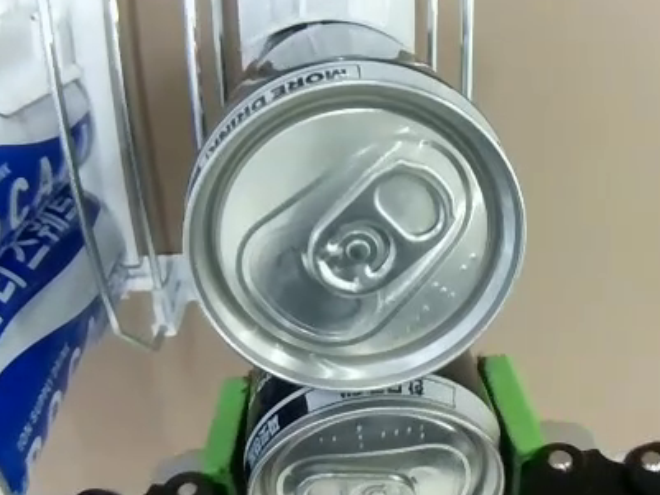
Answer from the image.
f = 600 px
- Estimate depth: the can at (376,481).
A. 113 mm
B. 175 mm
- A
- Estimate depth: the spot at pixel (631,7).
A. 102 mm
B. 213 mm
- B
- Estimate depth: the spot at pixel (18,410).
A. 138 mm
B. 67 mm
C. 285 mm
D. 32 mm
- A
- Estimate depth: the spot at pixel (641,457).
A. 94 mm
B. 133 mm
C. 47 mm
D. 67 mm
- A
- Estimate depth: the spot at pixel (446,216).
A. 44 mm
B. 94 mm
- B
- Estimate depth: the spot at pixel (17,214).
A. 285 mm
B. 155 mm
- B
